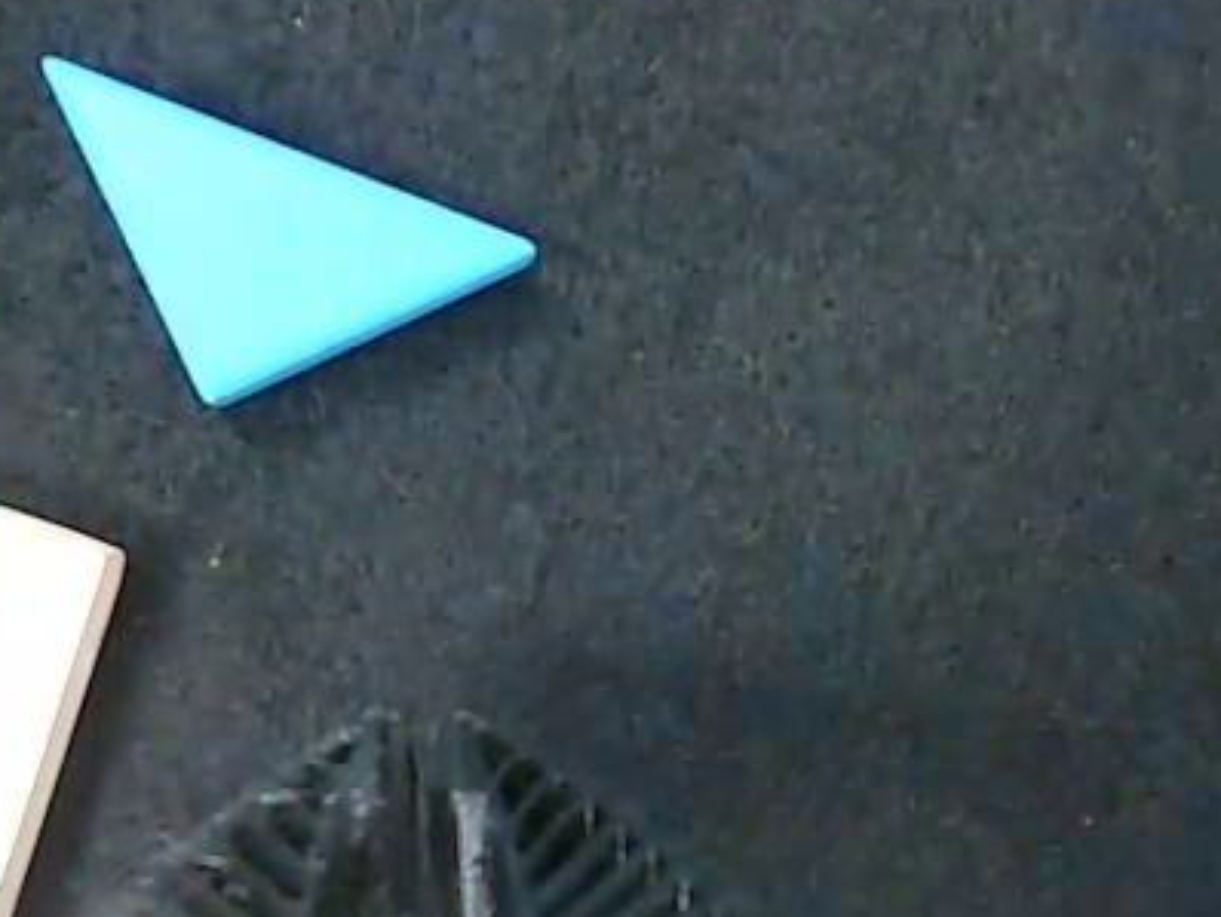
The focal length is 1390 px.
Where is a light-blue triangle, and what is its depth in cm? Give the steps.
Location: (277, 243)
Edges: (198, 395), (293, 149)
Size in the image = sqrt((293 - 198)**2 + (395 - 149)**2) = 264 px
Physical size ~ 2.4 cm
Depth = focal length * physical size / size in the image = 1390 * 2.4 / 264 = 12.6 cm
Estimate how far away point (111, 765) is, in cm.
13.8
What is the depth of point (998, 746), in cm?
14.4
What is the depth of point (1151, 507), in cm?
14.4
